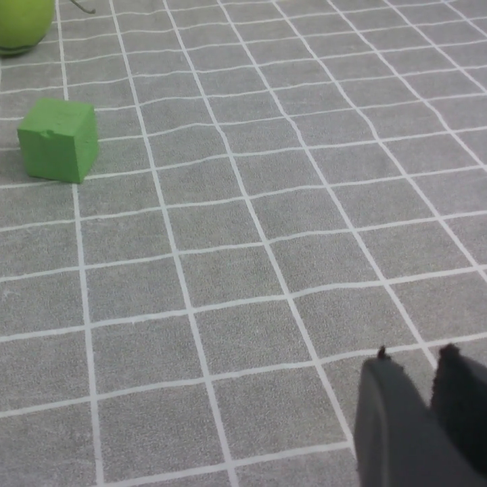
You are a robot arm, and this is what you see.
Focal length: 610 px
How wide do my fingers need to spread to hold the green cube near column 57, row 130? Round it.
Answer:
Maybe 5 cm.
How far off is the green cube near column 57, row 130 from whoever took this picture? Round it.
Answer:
Depth: 34 cm.
